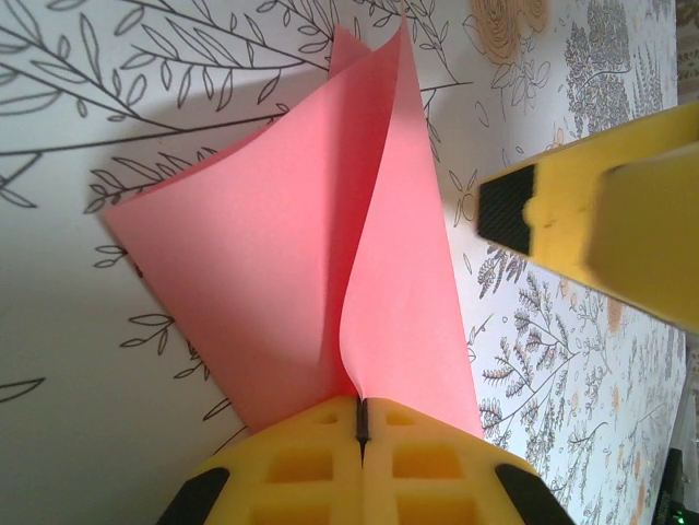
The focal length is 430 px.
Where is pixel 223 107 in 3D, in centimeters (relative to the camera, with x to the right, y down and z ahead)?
(-2.3, -2.8, 7.6)

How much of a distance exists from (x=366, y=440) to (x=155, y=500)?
36 millimetres

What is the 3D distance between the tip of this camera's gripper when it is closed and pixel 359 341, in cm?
1.7

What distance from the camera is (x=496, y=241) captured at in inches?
4.33

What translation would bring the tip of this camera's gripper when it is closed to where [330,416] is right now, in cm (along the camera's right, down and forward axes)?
(-0.6, -0.5, -1.3)

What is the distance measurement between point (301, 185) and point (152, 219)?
2.9 centimetres

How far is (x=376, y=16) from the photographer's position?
10.6 cm

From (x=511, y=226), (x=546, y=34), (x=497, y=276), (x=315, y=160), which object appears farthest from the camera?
(x=546, y=34)

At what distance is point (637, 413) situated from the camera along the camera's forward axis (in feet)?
1.136

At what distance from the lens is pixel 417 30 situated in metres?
0.119

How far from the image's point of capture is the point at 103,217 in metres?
0.062

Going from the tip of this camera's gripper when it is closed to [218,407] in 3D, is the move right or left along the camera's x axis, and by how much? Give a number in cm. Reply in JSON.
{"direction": "left", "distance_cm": 2.6}

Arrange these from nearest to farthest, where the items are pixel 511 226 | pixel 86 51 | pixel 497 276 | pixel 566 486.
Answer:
pixel 86 51
pixel 511 226
pixel 497 276
pixel 566 486

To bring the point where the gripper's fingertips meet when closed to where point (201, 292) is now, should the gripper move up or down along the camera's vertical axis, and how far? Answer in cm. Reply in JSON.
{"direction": "up", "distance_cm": 2.9}

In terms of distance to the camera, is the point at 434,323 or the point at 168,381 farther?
the point at 434,323

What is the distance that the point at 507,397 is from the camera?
6.47 inches

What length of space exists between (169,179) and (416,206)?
63mm

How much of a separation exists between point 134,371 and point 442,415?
89mm

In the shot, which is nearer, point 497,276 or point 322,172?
point 322,172

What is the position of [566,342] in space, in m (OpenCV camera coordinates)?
(0.108, 0.040, 0.215)

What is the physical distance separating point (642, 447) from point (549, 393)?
0.815 feet

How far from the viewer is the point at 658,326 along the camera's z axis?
41.1 cm

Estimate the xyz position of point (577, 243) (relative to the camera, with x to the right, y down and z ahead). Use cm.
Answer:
(5.6, -0.5, 10.6)

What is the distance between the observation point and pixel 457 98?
13.4 cm

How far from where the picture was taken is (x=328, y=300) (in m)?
0.090

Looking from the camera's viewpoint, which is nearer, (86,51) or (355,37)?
(86,51)
